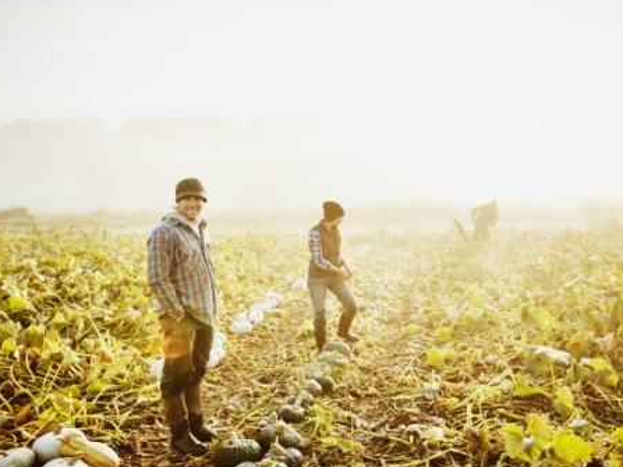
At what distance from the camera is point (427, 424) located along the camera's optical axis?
3.80m

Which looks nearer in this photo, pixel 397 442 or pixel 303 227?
pixel 397 442

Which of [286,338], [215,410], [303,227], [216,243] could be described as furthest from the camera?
[303,227]

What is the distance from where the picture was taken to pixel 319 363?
5.25 metres

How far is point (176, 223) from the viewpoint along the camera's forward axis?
353 centimetres

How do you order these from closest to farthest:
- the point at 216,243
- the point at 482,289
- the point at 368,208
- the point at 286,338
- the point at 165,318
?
the point at 165,318
the point at 286,338
the point at 482,289
the point at 216,243
the point at 368,208

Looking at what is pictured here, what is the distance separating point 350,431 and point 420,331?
10.8 feet

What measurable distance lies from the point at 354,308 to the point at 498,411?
2782 mm

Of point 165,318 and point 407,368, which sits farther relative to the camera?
point 407,368

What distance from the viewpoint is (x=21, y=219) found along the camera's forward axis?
3520 centimetres

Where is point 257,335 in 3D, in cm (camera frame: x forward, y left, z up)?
(701, 101, -195)

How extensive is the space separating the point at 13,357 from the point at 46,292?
195 cm

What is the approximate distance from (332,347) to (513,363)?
2.62m

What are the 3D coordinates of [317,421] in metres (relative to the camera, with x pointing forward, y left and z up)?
(3.86, -0.07, -2.01)

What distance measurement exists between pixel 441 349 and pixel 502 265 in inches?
281

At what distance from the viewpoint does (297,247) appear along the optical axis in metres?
16.8

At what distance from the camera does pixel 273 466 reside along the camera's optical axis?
9.64 ft

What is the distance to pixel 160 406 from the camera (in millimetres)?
4549

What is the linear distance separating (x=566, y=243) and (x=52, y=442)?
1614cm

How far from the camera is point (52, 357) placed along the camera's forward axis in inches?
187

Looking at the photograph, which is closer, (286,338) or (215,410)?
(215,410)

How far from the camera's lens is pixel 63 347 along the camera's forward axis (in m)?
4.95

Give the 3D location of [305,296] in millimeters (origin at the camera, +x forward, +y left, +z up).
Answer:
(9836, 113, -1702)
